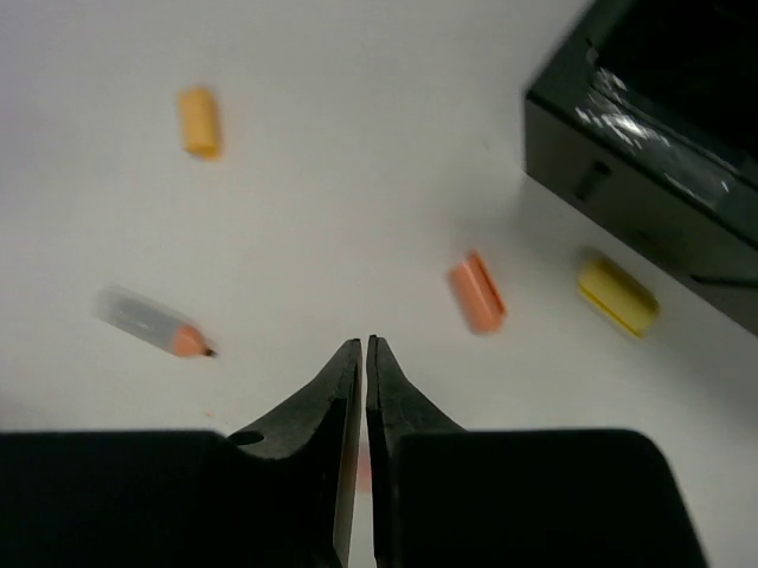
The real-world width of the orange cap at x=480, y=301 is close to 2.2 centimetres.
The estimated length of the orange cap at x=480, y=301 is 4.2 centimetres.
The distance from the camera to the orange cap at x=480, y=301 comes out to 25.5 centimetres.
